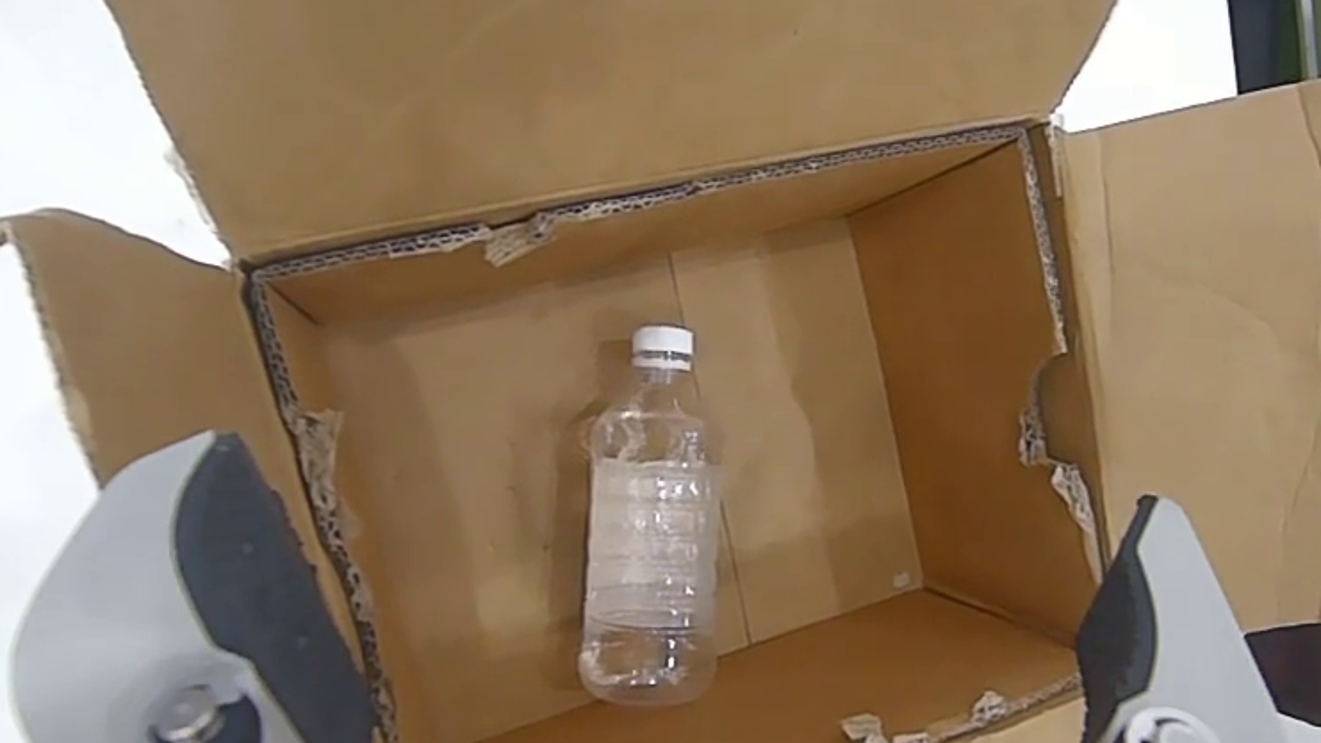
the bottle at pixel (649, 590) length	0.177 meters.
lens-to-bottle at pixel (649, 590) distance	0.386 meters.
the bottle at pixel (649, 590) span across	0.058 meters.
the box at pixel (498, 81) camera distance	0.229 meters.
